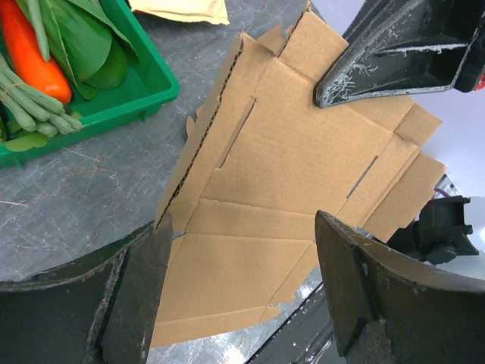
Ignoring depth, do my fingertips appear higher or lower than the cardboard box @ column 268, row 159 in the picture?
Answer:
lower
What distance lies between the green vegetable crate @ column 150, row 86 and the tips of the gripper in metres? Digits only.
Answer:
0.332
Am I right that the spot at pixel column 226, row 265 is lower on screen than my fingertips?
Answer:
yes
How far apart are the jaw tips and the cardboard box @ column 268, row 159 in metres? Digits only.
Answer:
0.038
